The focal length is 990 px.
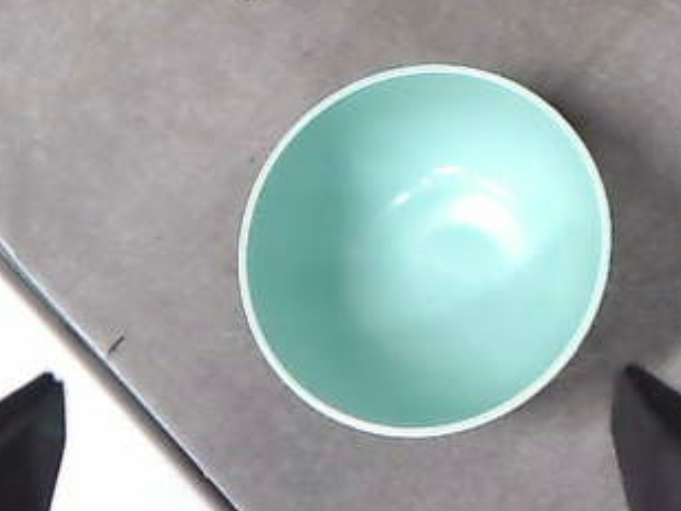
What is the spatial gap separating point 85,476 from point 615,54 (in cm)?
25.8

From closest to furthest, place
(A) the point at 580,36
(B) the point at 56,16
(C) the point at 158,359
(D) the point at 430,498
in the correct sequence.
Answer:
(D) the point at 430,498
(A) the point at 580,36
(C) the point at 158,359
(B) the point at 56,16

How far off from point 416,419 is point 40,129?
0.774ft

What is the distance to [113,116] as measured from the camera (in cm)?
43.7

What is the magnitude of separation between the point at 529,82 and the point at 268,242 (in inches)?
4.68

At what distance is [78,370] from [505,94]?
207mm

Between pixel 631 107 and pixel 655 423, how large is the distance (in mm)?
270

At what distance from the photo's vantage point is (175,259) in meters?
0.408

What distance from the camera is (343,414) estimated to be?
0.308 metres

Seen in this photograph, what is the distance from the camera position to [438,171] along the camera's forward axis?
365 millimetres

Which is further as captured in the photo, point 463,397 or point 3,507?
point 463,397

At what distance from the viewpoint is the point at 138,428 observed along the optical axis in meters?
0.393

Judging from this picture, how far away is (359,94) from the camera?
1.105ft

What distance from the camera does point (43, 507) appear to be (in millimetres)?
118

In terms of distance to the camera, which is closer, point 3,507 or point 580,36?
point 3,507

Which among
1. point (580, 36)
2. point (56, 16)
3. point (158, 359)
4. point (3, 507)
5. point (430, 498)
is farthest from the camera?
point (56, 16)

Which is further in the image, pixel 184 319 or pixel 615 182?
pixel 184 319

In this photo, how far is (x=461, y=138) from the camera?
353mm

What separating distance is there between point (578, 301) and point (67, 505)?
0.212 m

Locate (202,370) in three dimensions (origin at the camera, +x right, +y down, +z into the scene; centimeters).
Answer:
(-5.3, 4.4, 39.1)

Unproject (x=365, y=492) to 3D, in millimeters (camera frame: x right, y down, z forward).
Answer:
(9, 82, 358)

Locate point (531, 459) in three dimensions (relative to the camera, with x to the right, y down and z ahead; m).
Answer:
(0.064, 0.068, 0.342)

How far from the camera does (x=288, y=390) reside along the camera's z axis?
377mm
